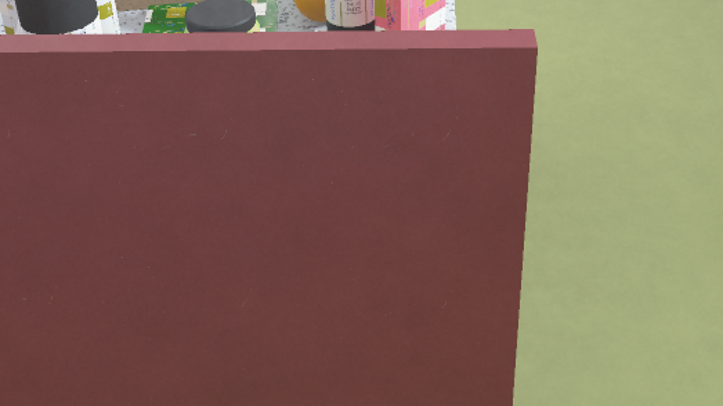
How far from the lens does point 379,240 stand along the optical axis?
1.899ft

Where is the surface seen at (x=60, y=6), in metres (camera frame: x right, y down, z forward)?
(-0.284, -0.185, 0.951)

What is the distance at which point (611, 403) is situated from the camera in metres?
1.779

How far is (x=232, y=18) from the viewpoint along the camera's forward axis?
1.017 metres

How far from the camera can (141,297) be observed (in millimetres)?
612

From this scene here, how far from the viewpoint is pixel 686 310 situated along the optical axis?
6.435ft

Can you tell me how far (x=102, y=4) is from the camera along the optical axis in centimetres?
111.7

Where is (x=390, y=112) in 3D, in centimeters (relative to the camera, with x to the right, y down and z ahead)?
(1.5, -4.7, 52.8)

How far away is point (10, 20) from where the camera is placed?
3.775ft

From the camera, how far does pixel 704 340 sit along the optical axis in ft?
6.219

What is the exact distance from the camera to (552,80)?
267.4 centimetres
